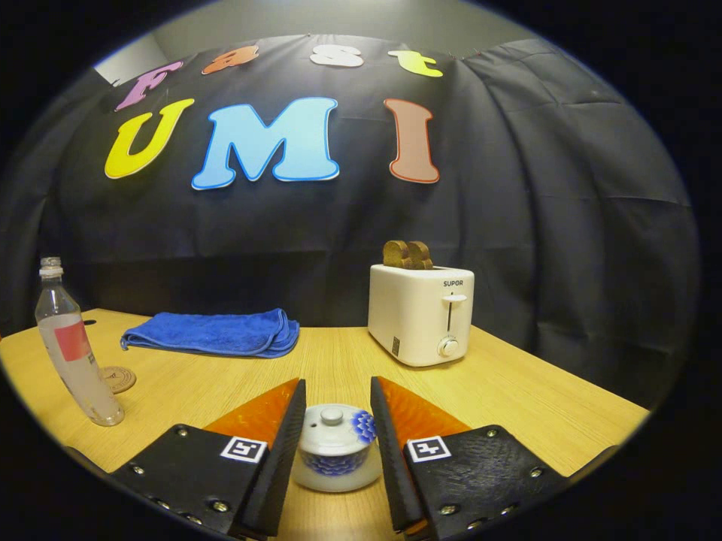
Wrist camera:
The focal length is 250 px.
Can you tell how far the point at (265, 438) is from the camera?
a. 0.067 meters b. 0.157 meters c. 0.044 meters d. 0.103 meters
a.
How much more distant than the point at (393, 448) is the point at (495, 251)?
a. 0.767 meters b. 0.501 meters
b.
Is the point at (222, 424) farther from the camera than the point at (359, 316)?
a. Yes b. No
b.
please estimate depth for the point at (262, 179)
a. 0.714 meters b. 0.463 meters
b.
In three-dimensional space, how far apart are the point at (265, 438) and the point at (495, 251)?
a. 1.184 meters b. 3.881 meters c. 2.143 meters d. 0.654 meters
d.
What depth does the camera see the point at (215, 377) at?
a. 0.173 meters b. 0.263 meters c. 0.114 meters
b.
